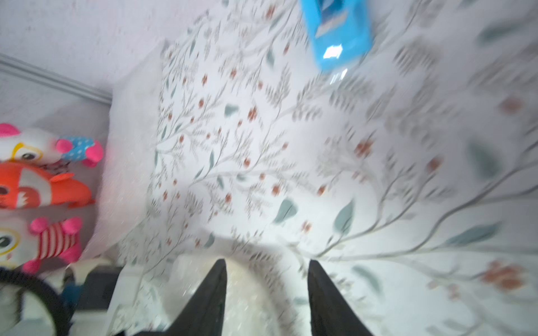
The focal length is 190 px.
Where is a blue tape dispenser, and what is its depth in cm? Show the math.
Location: (337, 20)
Edge pixels: (309, 36), (370, 25)
Apparent span = sqrt((370 - 309)**2 + (36 - 25)**2) = 62 px
Real span ~ 5.2 cm
Distance from the camera = focal length * real span / apparent span = 190 * 5.2 / 62 = 15.9 cm
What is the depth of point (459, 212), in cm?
12.5
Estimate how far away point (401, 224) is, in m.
0.143
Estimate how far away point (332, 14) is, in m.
0.174
